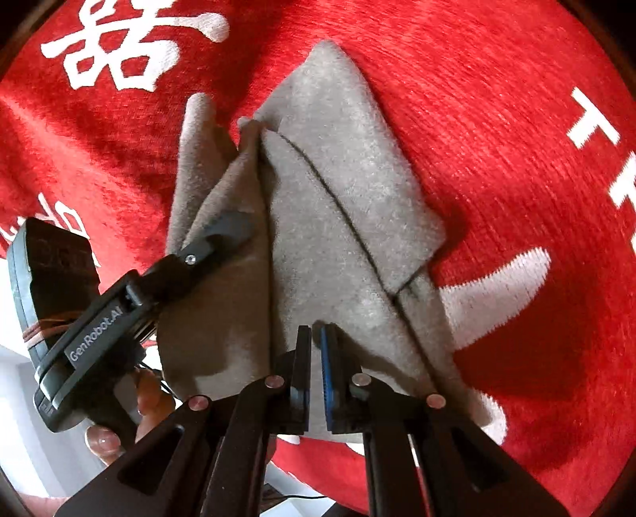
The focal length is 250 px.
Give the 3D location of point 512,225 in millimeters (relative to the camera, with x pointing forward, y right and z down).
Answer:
(92, 100, -22)

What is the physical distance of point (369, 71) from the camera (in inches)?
5.16

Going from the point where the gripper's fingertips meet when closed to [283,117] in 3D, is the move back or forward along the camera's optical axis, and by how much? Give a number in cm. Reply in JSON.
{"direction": "forward", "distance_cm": 5.2}

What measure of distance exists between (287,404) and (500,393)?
0.392 feet

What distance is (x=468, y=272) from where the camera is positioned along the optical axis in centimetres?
11.3

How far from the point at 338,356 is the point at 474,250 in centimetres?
8.9

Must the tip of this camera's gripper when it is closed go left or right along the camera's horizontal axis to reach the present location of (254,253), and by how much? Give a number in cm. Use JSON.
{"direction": "left", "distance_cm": 4.1}

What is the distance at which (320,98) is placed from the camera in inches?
5.93

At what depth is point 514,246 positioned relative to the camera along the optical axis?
93 millimetres

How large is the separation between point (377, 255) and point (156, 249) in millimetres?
348

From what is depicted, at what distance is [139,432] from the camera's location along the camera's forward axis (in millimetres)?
98

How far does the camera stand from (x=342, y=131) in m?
0.142

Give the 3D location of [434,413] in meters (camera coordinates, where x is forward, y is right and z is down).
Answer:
(0.063, 0.039, 0.048)

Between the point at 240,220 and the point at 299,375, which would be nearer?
the point at 299,375

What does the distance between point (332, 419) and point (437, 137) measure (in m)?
0.147

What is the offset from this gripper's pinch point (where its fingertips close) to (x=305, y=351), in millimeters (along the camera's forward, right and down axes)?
(-25, -5, 0)

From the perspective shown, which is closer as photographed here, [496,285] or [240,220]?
[496,285]

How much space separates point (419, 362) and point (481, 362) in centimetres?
3.9

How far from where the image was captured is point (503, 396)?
94 mm

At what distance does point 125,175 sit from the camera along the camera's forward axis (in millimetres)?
223

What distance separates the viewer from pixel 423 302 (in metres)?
0.124

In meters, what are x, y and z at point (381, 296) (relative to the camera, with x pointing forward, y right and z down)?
(0.124, 0.035, 0.014)

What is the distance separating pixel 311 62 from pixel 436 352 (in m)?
0.233

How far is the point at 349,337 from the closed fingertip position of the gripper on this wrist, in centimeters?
1.8

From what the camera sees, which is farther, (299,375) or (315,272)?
(315,272)
